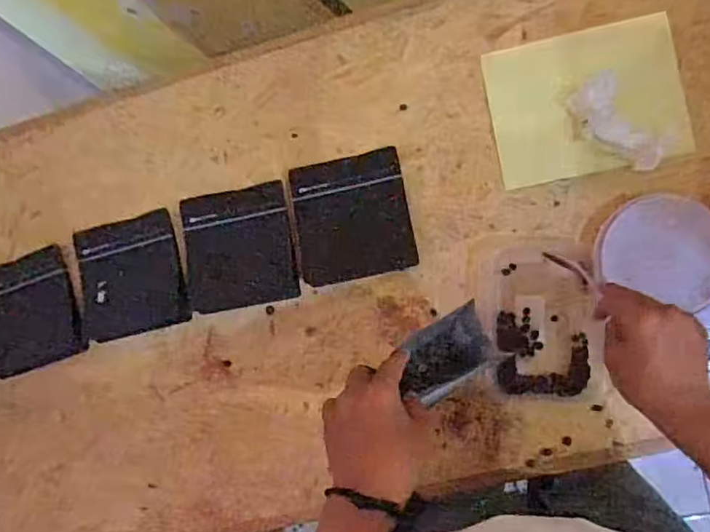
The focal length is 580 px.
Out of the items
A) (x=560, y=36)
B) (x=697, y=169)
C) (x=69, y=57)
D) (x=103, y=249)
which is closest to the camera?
(x=697, y=169)

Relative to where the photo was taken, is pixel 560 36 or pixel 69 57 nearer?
pixel 560 36

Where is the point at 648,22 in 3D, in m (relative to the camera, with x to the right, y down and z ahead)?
(0.334, -0.275, 0.660)

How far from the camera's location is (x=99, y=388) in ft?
2.480

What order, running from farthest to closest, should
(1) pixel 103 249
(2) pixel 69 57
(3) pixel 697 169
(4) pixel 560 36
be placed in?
(2) pixel 69 57, (1) pixel 103 249, (4) pixel 560 36, (3) pixel 697 169

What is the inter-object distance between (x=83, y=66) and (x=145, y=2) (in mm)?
207

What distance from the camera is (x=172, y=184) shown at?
29.67 inches

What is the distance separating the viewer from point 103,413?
0.752 meters

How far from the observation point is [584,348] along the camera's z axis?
615mm

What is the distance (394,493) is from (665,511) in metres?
0.350

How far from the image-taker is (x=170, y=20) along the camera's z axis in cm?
133.6

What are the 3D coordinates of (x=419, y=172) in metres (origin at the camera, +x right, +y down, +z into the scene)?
(0.078, -0.109, 0.698)

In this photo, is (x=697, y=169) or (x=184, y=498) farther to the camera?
(x=184, y=498)

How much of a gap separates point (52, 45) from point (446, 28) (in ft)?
3.104

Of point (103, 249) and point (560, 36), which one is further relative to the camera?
point (103, 249)

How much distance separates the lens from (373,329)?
0.675 meters

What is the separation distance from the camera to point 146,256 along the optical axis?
0.754 m

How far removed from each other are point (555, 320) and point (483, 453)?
0.553 ft

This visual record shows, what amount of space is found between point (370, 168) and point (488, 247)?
0.168m

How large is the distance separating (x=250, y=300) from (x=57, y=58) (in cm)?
89.7

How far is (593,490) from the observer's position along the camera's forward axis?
0.607 meters

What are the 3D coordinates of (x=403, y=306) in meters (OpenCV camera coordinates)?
(0.058, 0.047, 0.670)

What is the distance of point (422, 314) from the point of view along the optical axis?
66.2 cm
